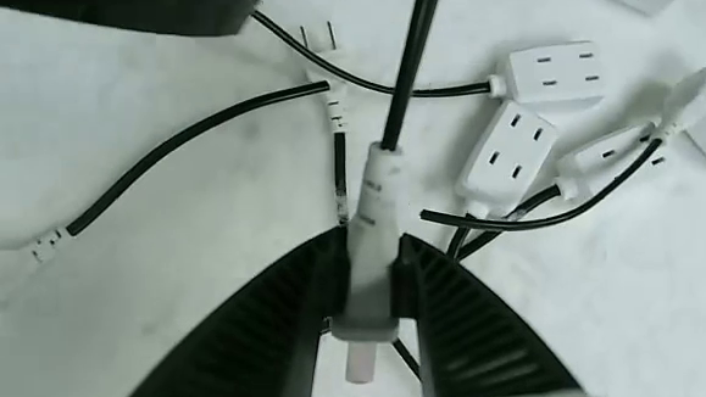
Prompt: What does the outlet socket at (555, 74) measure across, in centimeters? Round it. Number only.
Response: 3

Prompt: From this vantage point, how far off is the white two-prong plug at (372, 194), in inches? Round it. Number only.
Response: 5

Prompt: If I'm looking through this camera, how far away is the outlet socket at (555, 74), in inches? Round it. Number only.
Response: 11

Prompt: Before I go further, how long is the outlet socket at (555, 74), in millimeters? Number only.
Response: 51

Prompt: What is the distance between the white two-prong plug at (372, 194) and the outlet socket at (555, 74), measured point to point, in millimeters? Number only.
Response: 178

